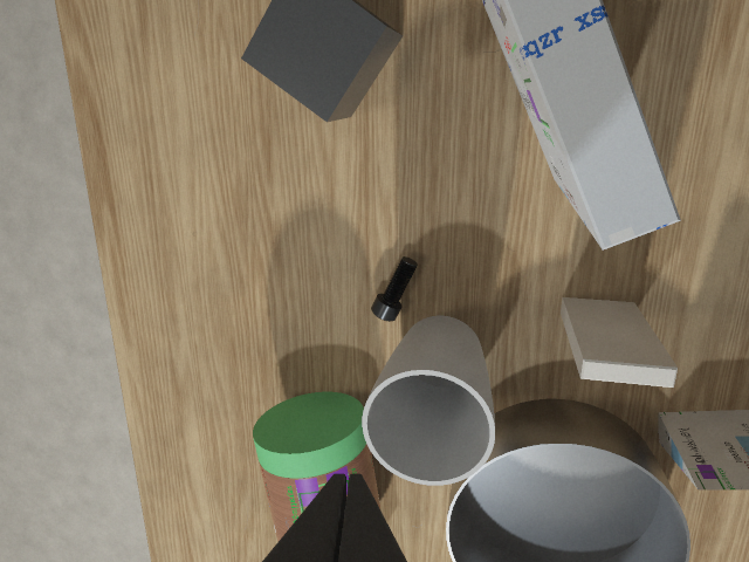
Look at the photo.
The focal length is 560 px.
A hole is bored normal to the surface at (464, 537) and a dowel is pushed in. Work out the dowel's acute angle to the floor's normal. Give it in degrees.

87

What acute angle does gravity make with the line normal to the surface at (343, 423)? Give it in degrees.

90

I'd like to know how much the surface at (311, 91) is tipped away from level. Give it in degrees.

0

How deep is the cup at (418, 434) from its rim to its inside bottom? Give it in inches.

3

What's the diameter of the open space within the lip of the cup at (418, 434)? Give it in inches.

2

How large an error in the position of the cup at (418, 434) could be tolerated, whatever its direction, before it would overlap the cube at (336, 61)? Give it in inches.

4

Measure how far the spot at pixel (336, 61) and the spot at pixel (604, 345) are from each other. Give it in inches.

7

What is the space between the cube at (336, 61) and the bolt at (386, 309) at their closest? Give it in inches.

3

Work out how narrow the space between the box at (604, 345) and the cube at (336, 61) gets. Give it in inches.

6

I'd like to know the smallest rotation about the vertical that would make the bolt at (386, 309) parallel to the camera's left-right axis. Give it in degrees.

66

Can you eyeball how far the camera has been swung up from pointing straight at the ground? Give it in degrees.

22

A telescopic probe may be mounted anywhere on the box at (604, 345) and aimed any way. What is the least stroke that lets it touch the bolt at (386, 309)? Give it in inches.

3

